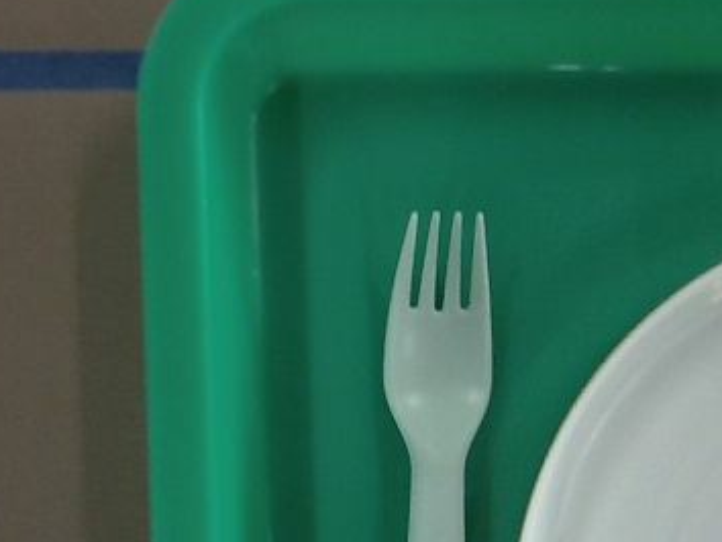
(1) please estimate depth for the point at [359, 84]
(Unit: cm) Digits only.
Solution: 23.1
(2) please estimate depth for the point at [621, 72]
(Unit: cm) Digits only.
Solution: 23.5
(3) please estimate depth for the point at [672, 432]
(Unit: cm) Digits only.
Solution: 23.2
